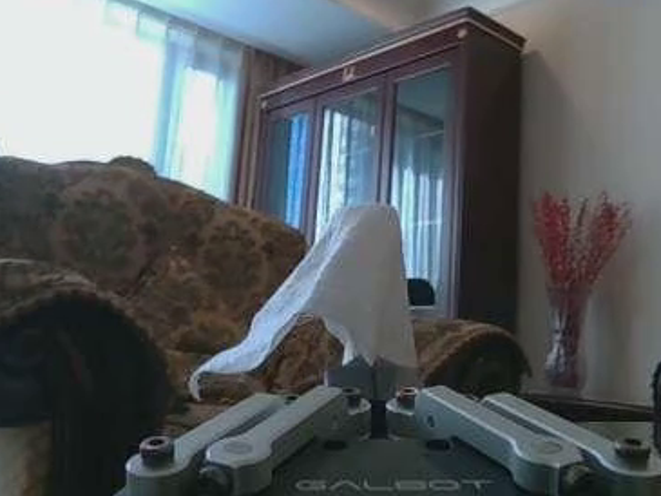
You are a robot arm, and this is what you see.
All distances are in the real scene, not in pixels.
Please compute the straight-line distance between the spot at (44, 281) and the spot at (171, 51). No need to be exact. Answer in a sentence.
The real-world distance between the spot at (44, 281) and the spot at (171, 51) is approximately 3.4 meters.

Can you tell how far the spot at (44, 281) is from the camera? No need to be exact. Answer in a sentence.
The estimated depth of the spot at (44, 281) from the camera is 0.9 meters.

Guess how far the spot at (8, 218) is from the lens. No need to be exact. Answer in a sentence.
The camera sees the spot at (8, 218) at a depth of 1.5 meters.

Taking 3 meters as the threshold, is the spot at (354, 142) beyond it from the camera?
Yes.

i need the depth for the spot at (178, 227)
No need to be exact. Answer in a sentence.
Relative to the camera, the spot at (178, 227) sits at a depth of 1.8 meters.

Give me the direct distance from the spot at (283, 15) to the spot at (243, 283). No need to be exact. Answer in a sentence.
Going straight from the spot at (283, 15) to the spot at (243, 283) covers 2.3 meters.

